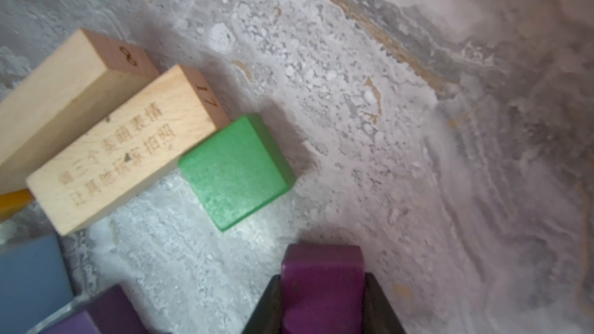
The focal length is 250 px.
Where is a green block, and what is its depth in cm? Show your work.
Position in the image: (237, 172)
Edges: (197, 196), (277, 145)
Span in pixels = sqrt((277 - 197)^2 + (196 - 145)^2) = 95 px
Physical span ≈ 3.3 cm
Depth = focal length * physical span / span in pixels = 250 * 3.3 / 95 = 8.7 cm
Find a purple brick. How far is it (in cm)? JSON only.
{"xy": [322, 275], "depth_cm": 8.5}
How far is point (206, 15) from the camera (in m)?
0.095
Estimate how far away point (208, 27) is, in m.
0.095
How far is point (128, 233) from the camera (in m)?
0.108
